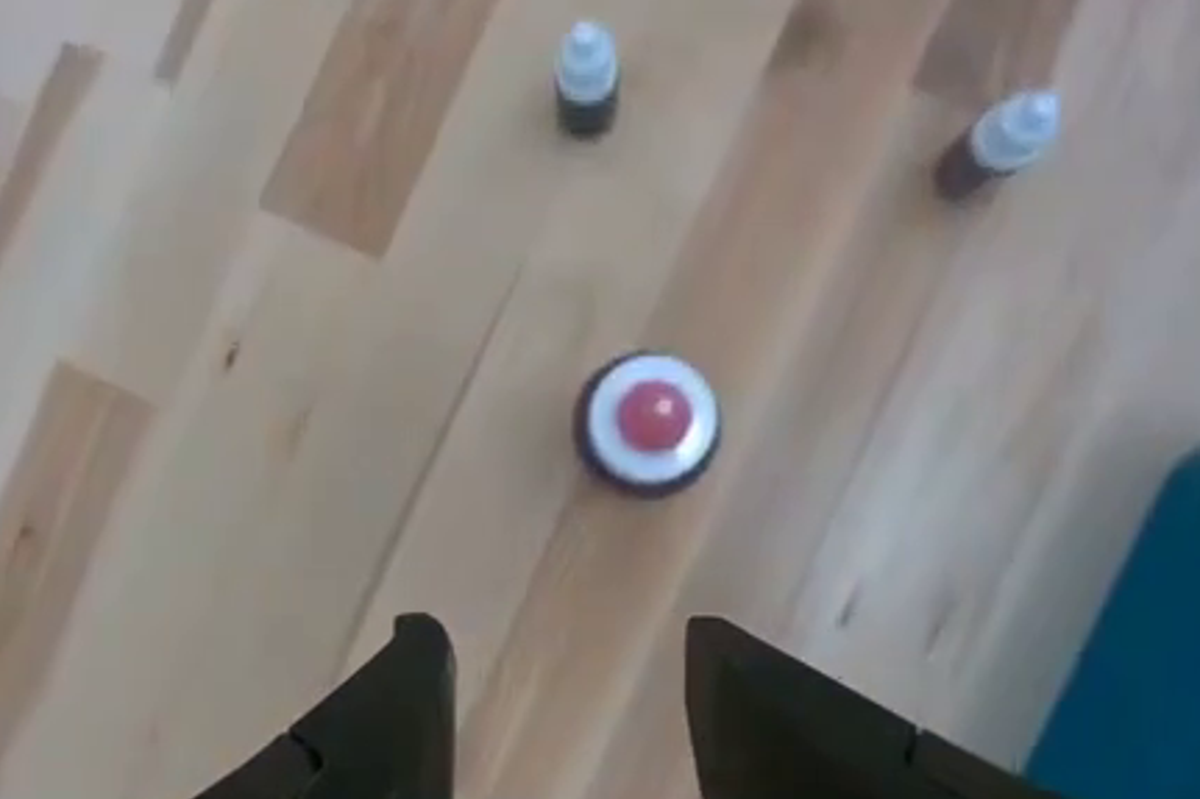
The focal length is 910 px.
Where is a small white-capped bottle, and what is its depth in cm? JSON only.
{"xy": [1012, 137], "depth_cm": 24.2}
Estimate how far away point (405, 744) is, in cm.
7.3
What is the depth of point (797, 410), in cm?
28.3
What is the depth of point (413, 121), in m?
0.295
